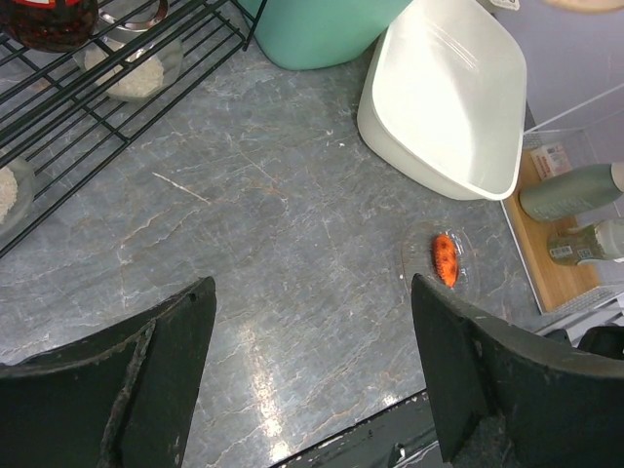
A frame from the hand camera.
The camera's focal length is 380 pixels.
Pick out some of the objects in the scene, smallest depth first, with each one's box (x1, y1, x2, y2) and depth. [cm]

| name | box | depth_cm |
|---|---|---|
| glass bowl | [0, 158, 35, 238] | 31.6 |
| black wire rack | [0, 0, 267, 258] | 36.9 |
| glass bowl | [73, 37, 183, 102] | 39.2 |
| glass jar | [74, 0, 183, 101] | 39.3 |
| green plastic bin | [240, 0, 411, 70] | 46.1 |
| orange food piece | [433, 234, 459, 288] | 55.2 |
| glass bowl | [401, 220, 481, 303] | 55.6 |
| grey-green bottle | [520, 163, 624, 221] | 58.8 |
| white plastic basin | [358, 0, 526, 200] | 66.3 |

